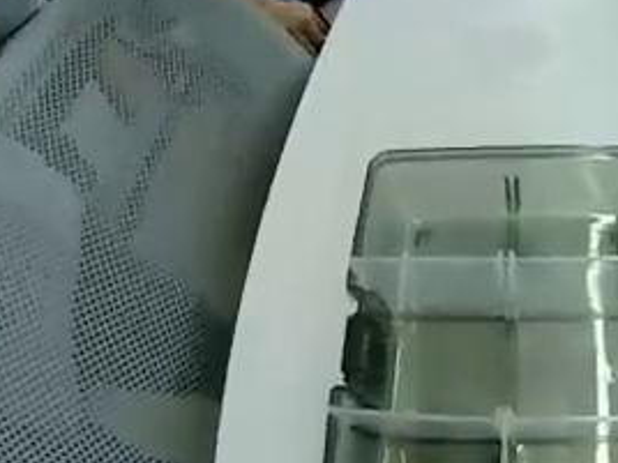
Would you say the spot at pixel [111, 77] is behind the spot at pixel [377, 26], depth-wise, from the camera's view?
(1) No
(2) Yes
(1) No
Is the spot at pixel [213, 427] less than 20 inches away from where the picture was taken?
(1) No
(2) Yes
(2) Yes
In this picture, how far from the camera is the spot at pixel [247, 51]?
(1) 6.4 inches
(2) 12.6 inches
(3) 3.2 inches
(2) 12.6 inches
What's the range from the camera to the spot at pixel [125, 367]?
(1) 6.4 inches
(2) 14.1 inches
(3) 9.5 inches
(3) 9.5 inches
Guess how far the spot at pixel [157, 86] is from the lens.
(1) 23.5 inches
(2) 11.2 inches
(2) 11.2 inches
